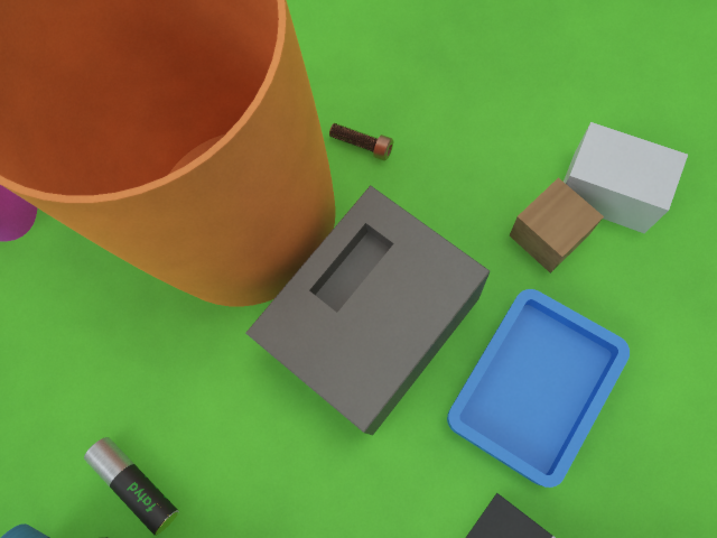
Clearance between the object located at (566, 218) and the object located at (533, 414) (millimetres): 16
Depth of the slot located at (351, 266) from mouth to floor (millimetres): 12
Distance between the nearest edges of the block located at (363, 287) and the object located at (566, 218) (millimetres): 34
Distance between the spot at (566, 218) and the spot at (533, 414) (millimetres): 91
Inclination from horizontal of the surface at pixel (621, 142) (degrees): 0
